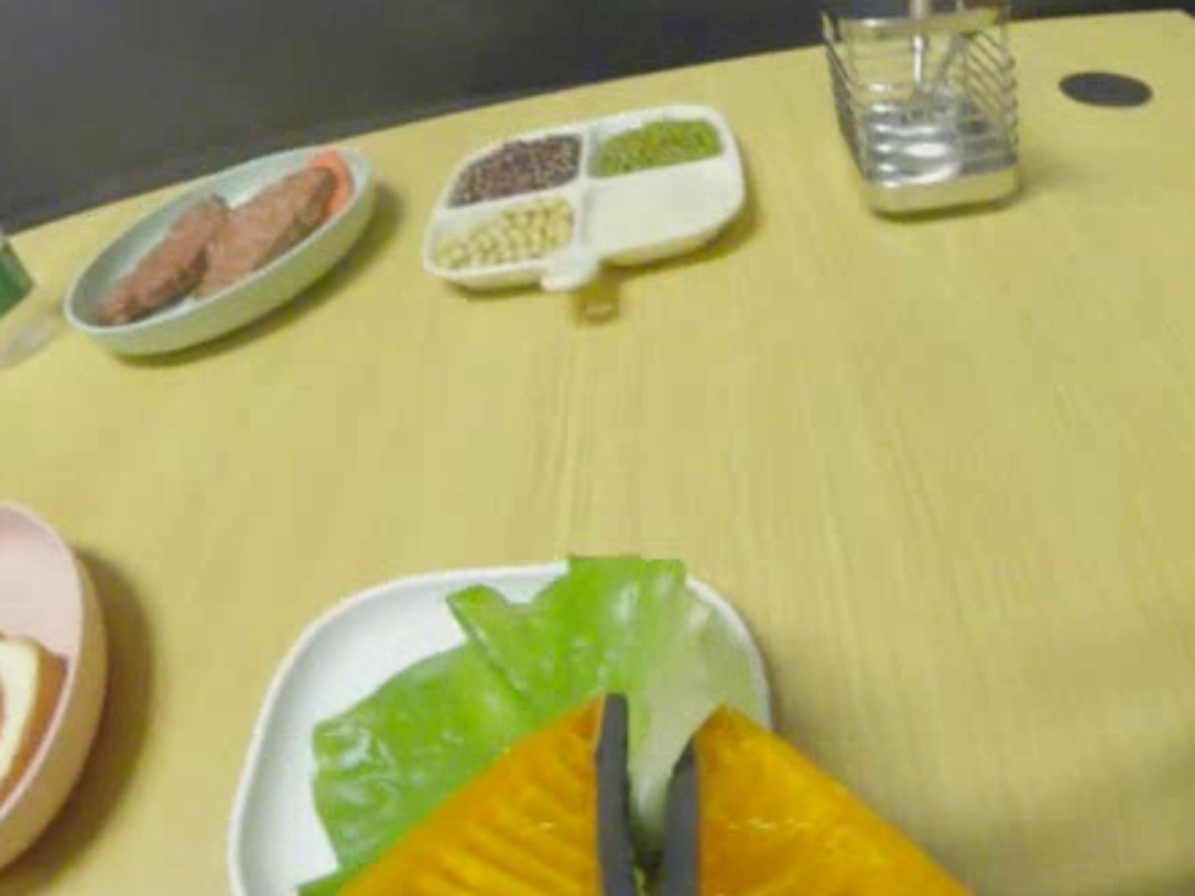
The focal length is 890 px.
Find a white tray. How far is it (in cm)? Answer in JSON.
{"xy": [647, 215], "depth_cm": 41.1}
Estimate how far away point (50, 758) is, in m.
0.187
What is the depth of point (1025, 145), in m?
0.429
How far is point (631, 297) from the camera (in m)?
0.387
